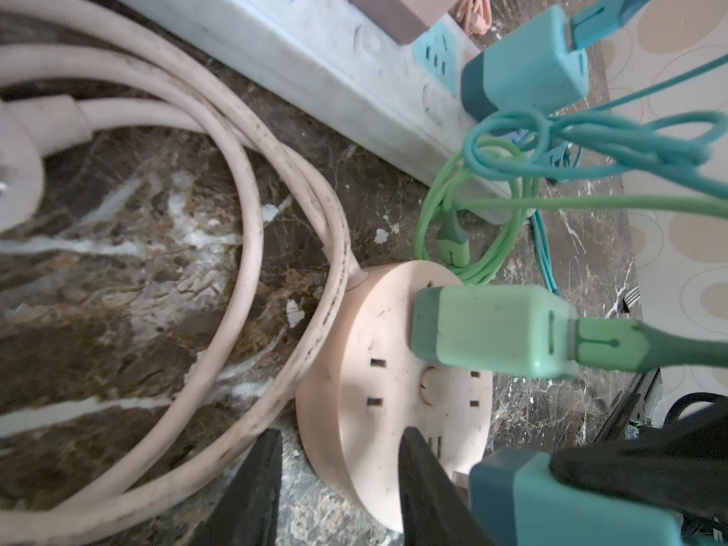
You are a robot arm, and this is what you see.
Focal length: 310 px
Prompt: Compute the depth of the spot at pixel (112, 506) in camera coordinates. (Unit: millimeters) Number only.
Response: 66

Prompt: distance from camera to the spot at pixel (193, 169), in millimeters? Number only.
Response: 102

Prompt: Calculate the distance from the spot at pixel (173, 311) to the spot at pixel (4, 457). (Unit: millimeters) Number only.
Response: 48

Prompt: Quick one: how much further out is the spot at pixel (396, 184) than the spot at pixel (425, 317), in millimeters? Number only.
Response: 55

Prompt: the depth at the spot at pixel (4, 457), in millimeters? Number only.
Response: 67

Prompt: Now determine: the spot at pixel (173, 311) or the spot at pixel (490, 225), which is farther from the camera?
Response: spot at pixel (490, 225)

